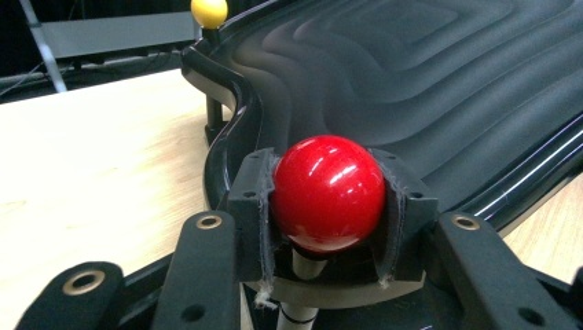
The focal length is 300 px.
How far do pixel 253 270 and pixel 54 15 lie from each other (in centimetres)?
177.7

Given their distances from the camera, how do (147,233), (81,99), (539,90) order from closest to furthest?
(539,90)
(147,233)
(81,99)

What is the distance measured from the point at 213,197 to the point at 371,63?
0.459 feet

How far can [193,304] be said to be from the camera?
0.164ft

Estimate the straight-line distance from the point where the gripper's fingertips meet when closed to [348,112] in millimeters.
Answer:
77

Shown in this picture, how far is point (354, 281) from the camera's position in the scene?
96 mm

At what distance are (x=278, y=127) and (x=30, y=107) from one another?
354 millimetres

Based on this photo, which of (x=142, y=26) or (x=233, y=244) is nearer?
(x=233, y=244)

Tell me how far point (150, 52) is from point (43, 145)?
2000 millimetres

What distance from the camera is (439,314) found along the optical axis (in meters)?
0.07

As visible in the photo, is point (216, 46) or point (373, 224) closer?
point (373, 224)

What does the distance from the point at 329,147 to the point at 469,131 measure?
0.10 meters

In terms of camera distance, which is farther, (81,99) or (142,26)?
(142,26)

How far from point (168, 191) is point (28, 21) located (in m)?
1.49

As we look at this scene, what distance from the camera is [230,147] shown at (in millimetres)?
153

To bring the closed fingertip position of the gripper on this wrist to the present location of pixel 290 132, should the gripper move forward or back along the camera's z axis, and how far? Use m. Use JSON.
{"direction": "forward", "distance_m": 0.061}

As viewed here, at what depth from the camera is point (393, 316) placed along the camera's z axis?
188 millimetres

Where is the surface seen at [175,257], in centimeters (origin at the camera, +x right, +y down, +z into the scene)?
(-2.4, 1.9, 6.1)

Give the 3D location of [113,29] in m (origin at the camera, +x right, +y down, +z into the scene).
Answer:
(-0.875, -0.667, 1.452)

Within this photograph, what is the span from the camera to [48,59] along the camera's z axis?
130.2 cm

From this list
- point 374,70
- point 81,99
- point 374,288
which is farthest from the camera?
point 81,99

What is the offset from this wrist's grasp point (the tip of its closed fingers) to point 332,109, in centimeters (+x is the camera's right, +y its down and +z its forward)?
(1.5, -4.1, 6.7)

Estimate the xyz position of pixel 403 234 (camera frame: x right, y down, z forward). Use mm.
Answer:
(29, 18, 76)

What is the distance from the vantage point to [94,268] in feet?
0.20

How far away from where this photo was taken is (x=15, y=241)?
21.5 centimetres

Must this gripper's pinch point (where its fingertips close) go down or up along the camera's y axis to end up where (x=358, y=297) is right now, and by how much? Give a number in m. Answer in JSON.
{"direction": "down", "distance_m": 0.036}

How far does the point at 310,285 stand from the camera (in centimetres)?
9.5
